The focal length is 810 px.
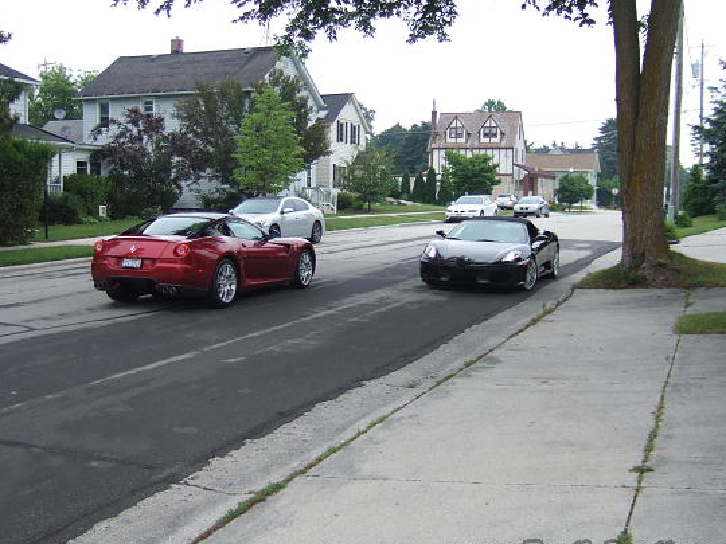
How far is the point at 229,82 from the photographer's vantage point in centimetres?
3746

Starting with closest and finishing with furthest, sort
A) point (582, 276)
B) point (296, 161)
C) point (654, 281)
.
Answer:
point (654, 281) → point (582, 276) → point (296, 161)

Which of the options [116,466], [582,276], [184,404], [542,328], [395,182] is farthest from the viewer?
[395,182]

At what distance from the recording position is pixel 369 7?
17749mm

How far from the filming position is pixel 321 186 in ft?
182

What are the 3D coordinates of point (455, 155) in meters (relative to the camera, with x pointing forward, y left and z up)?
(73.28, -8.31, 10.57)

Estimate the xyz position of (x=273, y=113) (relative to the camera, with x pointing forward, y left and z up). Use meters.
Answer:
(33.21, 3.68, 6.53)

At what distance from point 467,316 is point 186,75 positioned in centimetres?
3952

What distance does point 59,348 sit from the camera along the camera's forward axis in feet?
28.5

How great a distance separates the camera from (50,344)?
8899mm

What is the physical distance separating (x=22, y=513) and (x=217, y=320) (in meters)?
6.33

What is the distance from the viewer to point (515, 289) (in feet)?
47.0

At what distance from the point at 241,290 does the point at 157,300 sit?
4.18 feet

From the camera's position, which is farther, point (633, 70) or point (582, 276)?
point (582, 276)

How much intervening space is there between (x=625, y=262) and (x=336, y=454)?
9.92 m

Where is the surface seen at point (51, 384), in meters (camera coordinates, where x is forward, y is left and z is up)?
(7.13, 2.76, -1.00)

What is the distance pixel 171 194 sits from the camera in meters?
37.1

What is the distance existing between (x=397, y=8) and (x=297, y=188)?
3099 cm

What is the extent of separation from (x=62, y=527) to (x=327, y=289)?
1001cm

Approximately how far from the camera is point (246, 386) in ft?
23.8

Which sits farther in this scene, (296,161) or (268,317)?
(296,161)

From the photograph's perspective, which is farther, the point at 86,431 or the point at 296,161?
the point at 296,161

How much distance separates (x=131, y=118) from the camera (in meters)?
37.3
